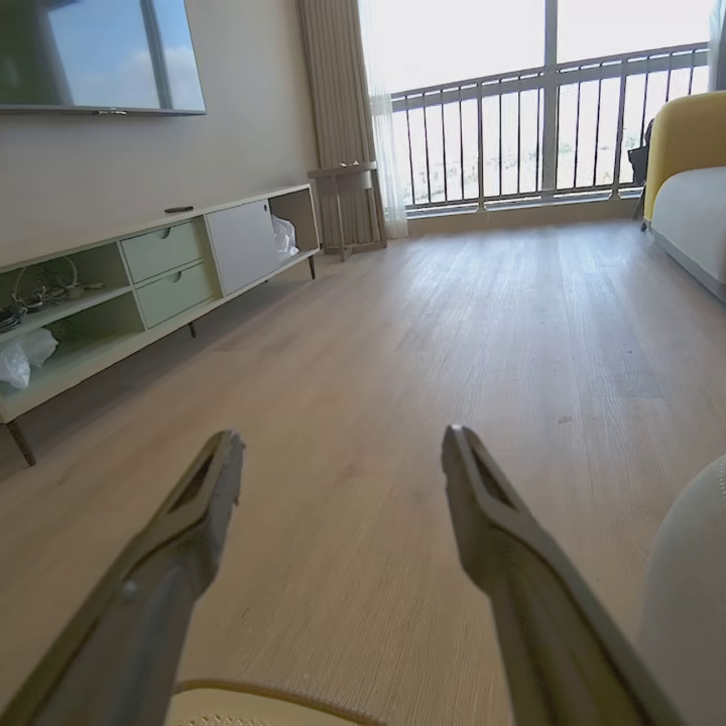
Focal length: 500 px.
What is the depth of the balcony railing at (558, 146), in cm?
297.7
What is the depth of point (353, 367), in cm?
157.5
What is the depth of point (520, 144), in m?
3.164
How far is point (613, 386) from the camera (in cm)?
121.5
